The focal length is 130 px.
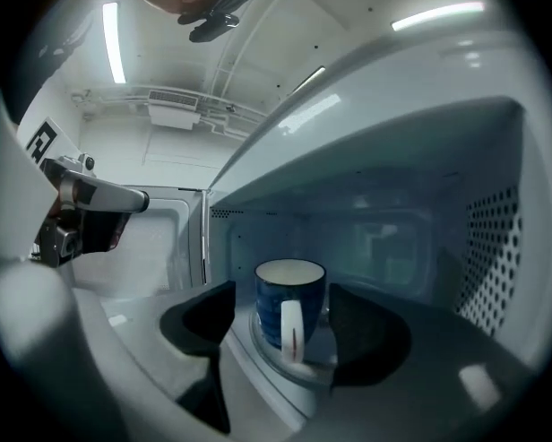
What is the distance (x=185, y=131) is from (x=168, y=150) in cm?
59.2

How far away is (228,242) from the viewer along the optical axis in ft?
0.897

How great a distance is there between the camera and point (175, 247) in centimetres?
22.2

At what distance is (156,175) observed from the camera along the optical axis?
2.181 m

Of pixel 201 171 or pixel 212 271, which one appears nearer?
pixel 212 271

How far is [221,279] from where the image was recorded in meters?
0.262

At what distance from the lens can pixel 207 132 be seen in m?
2.670

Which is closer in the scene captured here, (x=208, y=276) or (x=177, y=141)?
(x=208, y=276)

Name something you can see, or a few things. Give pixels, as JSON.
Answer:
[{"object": "microwave", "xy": [423, 249]}, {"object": "blue cup", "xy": [292, 293]}]

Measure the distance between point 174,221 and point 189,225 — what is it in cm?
3.0

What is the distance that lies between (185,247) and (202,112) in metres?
3.142

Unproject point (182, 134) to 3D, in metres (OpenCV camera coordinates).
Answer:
(-2.118, -1.920, 2.376)

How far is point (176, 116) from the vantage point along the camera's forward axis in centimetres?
183.0

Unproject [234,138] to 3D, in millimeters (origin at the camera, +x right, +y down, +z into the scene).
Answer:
(-1064, -2083, 3028)

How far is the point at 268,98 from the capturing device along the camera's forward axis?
2.452 meters

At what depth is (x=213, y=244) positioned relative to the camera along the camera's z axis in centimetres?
25.1

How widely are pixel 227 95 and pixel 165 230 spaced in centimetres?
361.4
